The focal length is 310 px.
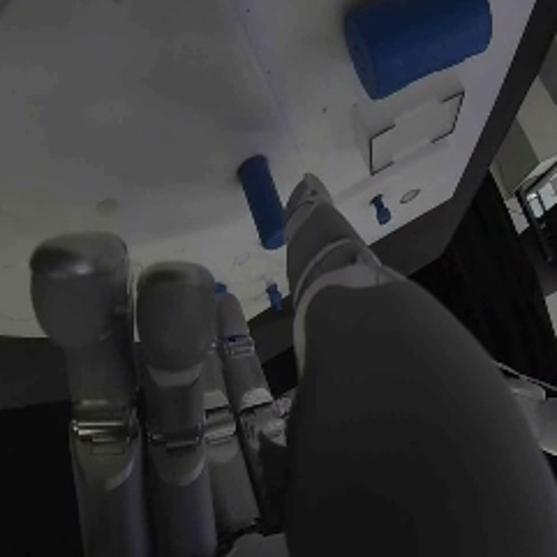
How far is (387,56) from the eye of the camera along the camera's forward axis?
0.366 ft

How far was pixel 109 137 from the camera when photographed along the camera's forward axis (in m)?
0.11

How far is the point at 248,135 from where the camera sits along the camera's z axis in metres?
0.15

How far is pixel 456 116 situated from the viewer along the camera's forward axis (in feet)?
0.58

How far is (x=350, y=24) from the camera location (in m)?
0.12

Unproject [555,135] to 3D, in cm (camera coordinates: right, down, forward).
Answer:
(126.2, -61.5, 106.5)

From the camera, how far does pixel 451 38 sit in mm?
106

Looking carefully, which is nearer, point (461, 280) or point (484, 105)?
point (484, 105)

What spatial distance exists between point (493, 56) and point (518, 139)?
143.1 cm

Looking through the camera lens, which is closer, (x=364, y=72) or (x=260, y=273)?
(x=364, y=72)

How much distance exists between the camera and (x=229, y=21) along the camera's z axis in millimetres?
98

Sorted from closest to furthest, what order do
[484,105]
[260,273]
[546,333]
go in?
[484,105] → [260,273] → [546,333]

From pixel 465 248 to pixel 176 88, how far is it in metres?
1.54

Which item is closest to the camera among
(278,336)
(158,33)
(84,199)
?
(158,33)

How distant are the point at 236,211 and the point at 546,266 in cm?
177.5

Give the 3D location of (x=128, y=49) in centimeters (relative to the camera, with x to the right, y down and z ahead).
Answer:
(-4.9, -6.1, 8.9)

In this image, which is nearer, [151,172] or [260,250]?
[151,172]

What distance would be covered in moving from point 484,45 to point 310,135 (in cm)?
10.2

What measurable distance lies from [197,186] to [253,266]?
14.5 cm

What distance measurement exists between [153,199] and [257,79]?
2.65 inches

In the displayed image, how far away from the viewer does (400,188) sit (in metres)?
0.28

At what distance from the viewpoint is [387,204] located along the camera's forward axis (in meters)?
0.30

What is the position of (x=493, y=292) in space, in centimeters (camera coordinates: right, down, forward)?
(103.4, 1.9, 128.4)
